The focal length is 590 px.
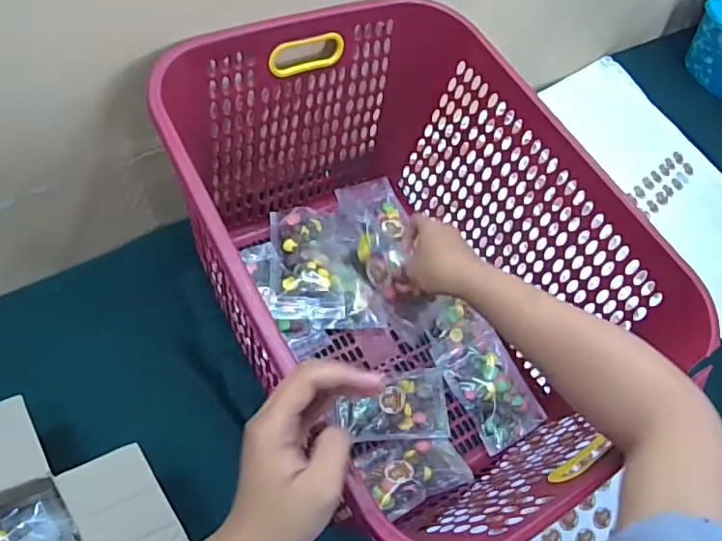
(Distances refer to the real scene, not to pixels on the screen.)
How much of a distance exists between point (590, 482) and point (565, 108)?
0.935 m

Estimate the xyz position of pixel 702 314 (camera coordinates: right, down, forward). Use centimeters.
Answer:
(35.4, 5.6, 53.6)

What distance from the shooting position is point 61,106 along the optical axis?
0.579 meters

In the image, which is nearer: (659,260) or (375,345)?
(659,260)

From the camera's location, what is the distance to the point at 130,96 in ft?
2.018

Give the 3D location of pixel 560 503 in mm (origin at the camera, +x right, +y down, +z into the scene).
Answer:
(153, 172, 397)

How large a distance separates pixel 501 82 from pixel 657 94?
2.739 feet

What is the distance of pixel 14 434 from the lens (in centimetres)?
53.9

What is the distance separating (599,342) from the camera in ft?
1.395

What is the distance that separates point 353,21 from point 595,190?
0.352 metres

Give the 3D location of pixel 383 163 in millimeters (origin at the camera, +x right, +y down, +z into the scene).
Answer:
(36, -161, 895)

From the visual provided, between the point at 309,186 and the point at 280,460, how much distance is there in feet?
1.901

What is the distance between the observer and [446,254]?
1.808 feet

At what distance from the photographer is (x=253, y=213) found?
81.6 cm

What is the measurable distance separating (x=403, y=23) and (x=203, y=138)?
298 millimetres

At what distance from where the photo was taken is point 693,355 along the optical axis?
1.735 ft

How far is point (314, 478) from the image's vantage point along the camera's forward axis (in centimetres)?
32.0

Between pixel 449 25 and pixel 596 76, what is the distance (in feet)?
2.293

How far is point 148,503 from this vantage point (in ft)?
1.787
